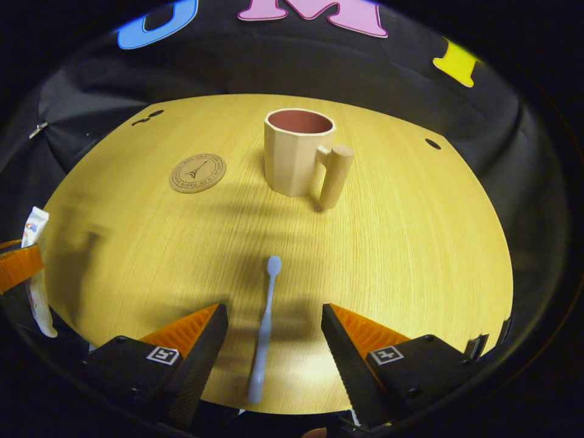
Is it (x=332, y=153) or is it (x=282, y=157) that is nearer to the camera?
(x=332, y=153)

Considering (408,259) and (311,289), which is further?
(408,259)

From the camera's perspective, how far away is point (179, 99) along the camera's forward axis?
490 millimetres

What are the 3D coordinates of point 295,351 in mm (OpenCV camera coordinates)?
(7, 136, 141)

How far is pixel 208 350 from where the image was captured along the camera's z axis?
8.4 cm

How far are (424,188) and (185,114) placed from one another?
59.8 centimetres

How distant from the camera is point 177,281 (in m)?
0.169

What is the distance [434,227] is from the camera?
0.243 metres

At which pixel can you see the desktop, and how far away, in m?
[400, 243], 0.220 m

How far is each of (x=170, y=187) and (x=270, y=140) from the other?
16.7cm

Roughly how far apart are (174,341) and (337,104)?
2.105 feet

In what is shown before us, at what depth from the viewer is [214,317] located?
0.114 meters

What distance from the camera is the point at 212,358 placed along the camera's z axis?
86mm

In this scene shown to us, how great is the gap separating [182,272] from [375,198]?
10.39 inches

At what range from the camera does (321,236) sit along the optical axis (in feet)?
0.710

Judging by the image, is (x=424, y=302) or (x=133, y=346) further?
(x=424, y=302)

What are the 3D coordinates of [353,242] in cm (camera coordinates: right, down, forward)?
(7.1, 3.0, 21.5)

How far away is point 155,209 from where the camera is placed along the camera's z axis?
220 millimetres
